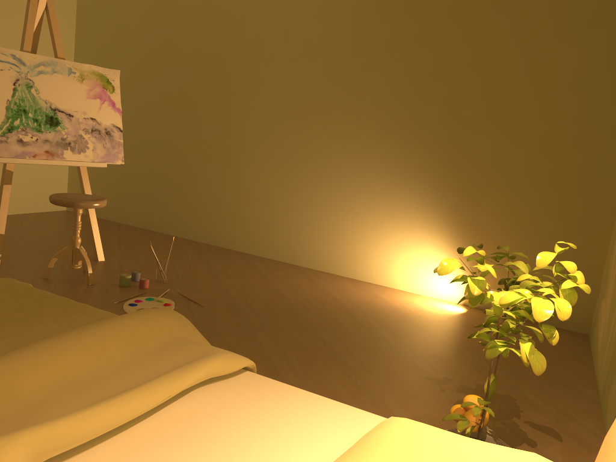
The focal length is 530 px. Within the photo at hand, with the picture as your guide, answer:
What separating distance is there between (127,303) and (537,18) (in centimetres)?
334

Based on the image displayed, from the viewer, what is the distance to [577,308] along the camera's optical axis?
381 cm

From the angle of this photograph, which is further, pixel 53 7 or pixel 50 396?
pixel 53 7

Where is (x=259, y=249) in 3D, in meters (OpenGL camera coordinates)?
(-0.44, -0.17, -4.88)

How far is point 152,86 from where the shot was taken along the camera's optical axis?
521 cm

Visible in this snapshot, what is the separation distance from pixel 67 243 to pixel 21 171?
1380 millimetres

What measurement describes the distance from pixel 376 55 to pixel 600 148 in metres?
1.77

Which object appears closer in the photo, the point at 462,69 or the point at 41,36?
the point at 462,69

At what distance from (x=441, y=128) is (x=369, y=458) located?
3422 millimetres

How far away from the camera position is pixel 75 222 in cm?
349

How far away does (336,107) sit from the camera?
442 centimetres

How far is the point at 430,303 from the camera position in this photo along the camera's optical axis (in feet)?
13.4

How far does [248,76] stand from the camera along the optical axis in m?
4.75

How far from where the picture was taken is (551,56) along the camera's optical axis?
371 cm

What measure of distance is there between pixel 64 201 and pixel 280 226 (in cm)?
193

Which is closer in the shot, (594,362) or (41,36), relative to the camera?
(594,362)

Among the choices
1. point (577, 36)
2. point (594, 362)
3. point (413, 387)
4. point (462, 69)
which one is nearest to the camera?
point (413, 387)

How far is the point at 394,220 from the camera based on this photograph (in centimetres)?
431

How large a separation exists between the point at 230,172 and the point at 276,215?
61cm

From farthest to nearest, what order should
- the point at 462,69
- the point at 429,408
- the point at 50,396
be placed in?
the point at 462,69
the point at 429,408
the point at 50,396

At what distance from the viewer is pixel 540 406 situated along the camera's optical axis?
256 centimetres

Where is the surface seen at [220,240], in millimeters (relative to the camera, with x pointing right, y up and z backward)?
(-830, -94, -5057)

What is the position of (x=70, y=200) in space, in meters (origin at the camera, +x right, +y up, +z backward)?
(-1.48, 0.19, -3.32)
